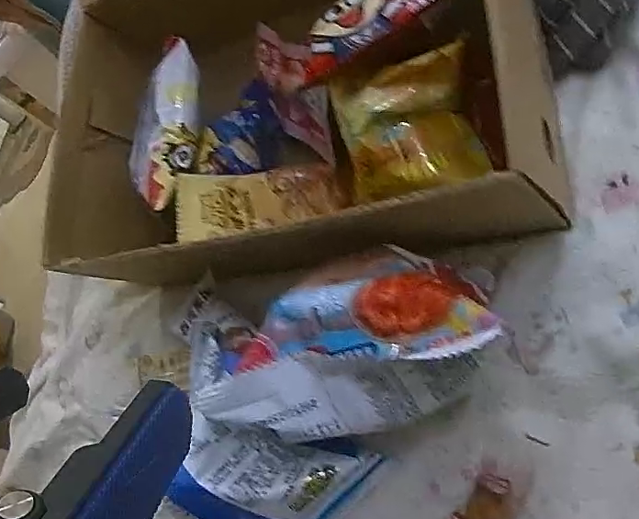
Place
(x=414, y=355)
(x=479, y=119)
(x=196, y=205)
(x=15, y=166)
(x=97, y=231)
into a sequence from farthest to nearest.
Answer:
(x=15, y=166) > (x=97, y=231) > (x=196, y=205) > (x=479, y=119) > (x=414, y=355)

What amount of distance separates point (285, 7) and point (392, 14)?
14.6cm

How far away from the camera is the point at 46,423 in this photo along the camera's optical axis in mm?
417

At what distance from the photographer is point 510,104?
0.172 m

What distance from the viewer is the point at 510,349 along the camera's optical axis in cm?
22.5

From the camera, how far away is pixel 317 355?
0.202m

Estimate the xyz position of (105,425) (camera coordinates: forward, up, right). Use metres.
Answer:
(0.354, -0.112, -0.148)

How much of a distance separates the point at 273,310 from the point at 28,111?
1.143m

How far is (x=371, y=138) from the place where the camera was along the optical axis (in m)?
0.242

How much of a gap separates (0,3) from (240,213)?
0.493 meters

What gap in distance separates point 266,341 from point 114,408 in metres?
0.200

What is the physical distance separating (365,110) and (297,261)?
8.2 centimetres

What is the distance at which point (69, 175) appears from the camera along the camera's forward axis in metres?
0.338

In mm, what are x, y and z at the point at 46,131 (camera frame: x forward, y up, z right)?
(2265, 534, -1232)

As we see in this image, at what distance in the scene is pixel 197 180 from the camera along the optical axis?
314 mm

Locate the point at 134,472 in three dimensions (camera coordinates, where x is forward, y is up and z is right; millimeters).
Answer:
(92, -37, -34)

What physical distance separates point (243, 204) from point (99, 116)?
0.136 metres

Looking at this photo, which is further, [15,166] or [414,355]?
[15,166]

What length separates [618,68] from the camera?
248 mm

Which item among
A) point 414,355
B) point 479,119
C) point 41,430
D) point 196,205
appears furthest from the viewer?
point 41,430

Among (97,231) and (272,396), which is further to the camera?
(97,231)

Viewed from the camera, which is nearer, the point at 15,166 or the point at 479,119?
the point at 479,119

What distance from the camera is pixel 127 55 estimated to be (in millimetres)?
380
